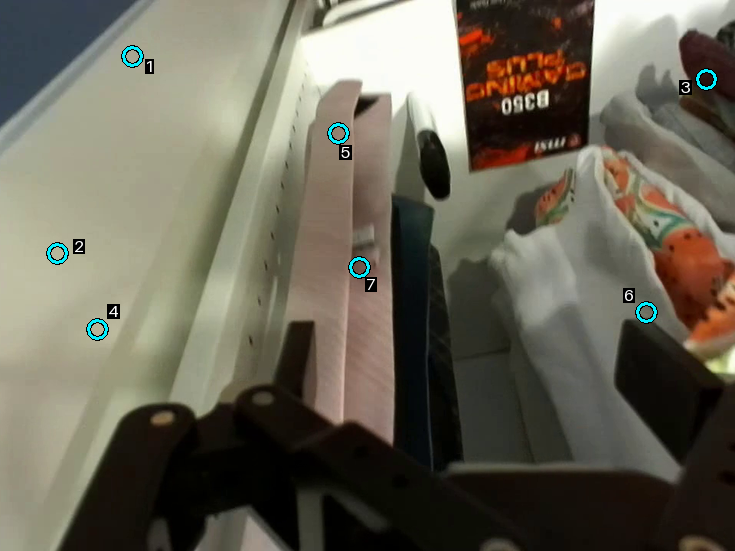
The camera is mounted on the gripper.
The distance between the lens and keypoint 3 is 20.7 inches.
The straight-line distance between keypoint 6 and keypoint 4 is 15.1 inches.
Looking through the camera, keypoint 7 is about 11.7 inches away.
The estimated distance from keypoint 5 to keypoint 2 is 8.6 inches.
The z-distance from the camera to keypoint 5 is 15.3 inches.
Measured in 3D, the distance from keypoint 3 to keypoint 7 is 16.9 inches.
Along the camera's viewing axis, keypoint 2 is 8.5 inches out.
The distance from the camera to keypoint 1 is 12.4 inches.
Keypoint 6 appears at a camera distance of 17.1 inches.
